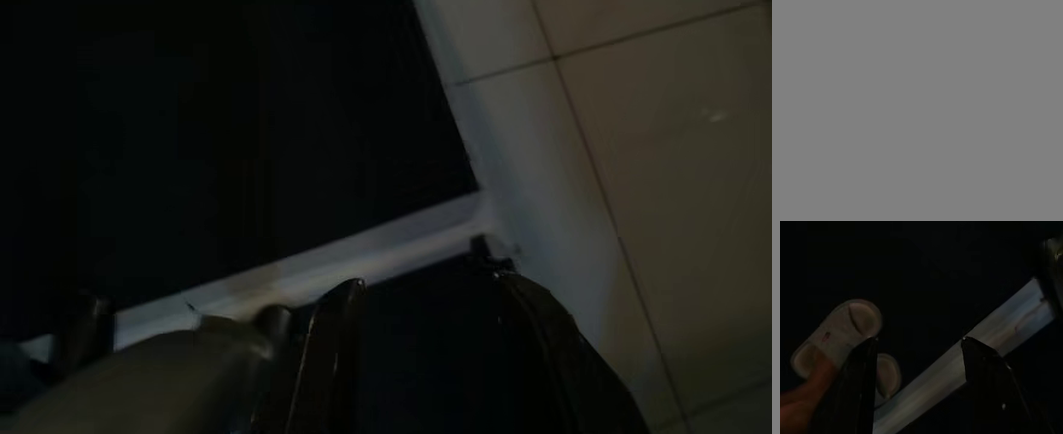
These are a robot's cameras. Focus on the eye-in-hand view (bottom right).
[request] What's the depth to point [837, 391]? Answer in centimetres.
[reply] Point [837, 391] sits about 7.7cm away.
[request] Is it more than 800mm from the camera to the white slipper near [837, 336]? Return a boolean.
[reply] False
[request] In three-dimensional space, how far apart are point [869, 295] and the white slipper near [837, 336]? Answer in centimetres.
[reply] Roughly 9.3cm in a straight line.
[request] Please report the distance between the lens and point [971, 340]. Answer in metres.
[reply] 0.107m from the camera.
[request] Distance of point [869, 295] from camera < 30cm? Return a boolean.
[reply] False
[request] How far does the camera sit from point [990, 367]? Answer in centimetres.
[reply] 8.6cm.
